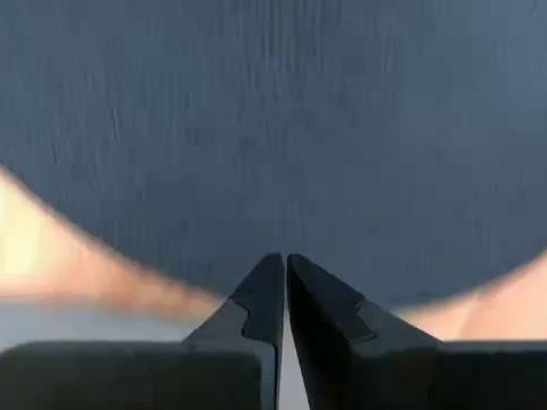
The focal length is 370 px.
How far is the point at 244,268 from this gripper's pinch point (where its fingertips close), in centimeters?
5.0

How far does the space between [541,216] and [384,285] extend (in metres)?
0.10

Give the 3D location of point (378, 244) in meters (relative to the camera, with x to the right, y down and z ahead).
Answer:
(0.049, 0.018, 0.173)

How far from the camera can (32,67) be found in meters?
0.13

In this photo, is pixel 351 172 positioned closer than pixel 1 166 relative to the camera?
No

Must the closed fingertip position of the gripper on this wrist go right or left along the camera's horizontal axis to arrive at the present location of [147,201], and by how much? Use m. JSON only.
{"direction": "left", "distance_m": 0.055}

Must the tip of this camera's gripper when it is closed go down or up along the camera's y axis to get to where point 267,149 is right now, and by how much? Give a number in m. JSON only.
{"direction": "up", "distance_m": 0.043}

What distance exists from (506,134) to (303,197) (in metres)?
0.11

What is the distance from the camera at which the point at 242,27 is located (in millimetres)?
153

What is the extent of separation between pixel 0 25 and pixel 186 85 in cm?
6.9

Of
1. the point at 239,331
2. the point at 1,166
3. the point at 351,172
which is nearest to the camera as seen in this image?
the point at 239,331

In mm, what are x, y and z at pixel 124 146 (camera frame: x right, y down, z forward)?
(-58, -23, 142)

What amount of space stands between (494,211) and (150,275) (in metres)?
0.17

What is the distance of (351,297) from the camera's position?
76 mm

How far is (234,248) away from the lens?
0.15 metres

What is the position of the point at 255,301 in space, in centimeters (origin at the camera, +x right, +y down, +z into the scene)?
(-0.4, 1.9, 7.2)

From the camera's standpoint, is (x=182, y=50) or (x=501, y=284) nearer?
(x=182, y=50)

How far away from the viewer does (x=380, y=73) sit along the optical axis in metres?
0.17

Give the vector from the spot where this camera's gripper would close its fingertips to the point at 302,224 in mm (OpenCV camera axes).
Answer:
(8, -11, 53)

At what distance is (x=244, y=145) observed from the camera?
15.5cm

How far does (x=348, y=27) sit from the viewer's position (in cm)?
16.6

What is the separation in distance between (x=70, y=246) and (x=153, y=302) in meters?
0.04

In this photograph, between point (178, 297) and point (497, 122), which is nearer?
point (178, 297)

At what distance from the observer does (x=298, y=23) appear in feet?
0.52

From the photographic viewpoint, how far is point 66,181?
0.14 meters

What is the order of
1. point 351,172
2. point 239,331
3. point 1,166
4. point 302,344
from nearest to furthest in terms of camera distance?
point 239,331, point 302,344, point 1,166, point 351,172

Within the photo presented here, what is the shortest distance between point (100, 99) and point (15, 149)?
0.04m
